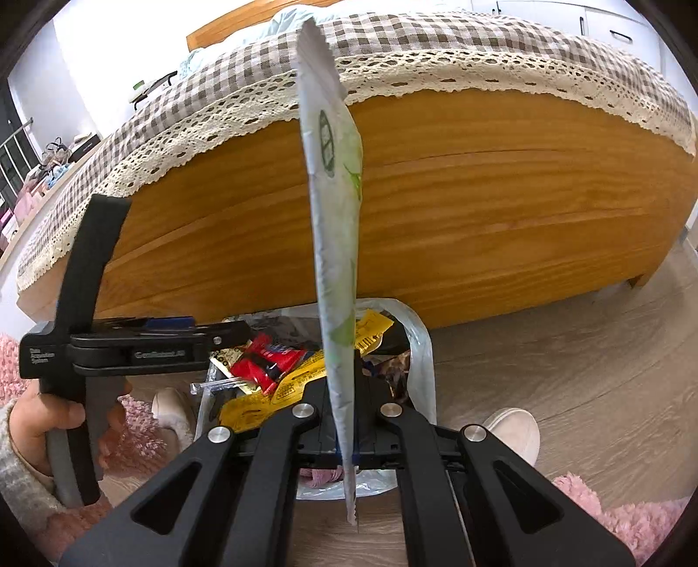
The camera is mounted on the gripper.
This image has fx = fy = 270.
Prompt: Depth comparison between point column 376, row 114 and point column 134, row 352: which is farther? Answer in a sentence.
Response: Point column 376, row 114 is further.

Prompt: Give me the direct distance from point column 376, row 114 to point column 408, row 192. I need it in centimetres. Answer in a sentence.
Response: It's about 7.2cm.

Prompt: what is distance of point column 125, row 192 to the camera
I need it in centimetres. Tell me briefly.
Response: 16.8cm.

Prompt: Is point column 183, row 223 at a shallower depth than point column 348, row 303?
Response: no

